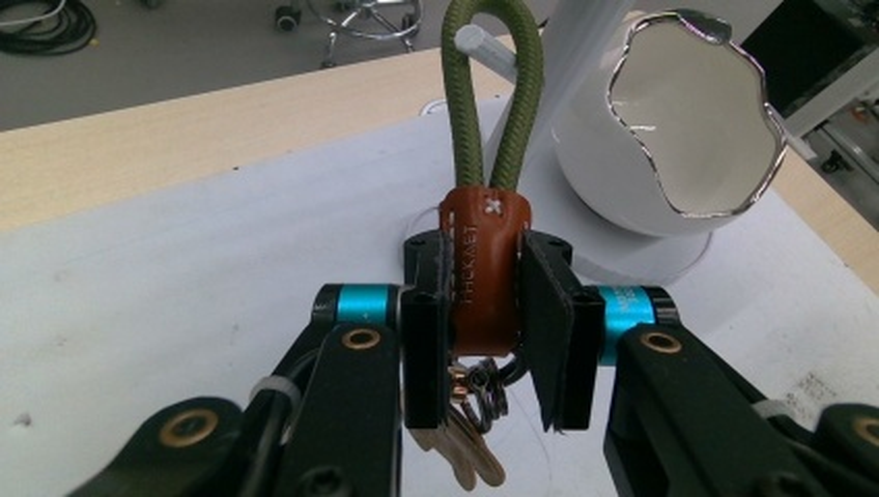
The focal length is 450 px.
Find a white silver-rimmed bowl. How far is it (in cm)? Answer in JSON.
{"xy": [672, 135], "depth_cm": 30.8}
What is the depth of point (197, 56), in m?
1.102
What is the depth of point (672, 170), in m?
0.304
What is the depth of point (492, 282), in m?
0.105
